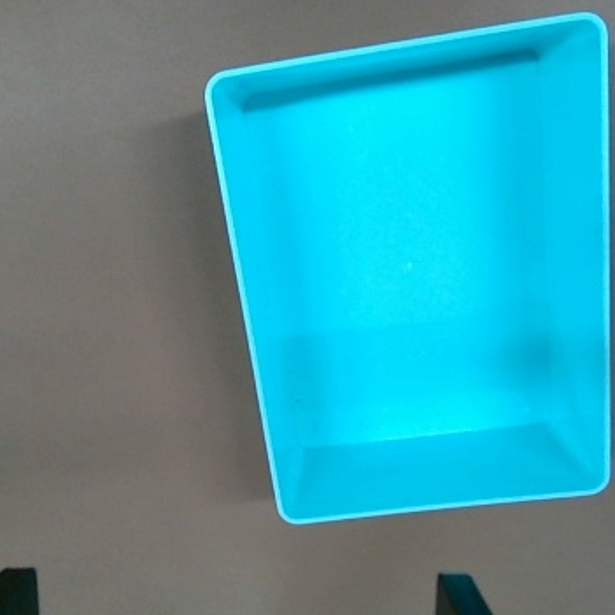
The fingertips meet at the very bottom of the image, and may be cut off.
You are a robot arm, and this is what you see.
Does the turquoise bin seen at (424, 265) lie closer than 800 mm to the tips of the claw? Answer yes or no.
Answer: Yes.
